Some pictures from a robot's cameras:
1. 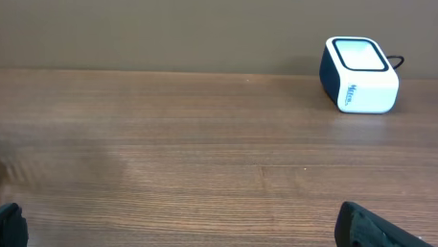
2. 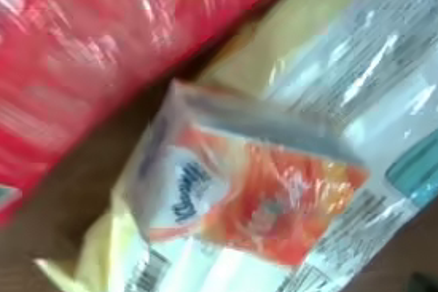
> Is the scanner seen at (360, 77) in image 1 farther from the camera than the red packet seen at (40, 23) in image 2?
yes
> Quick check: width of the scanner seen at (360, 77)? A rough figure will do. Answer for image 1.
12 cm
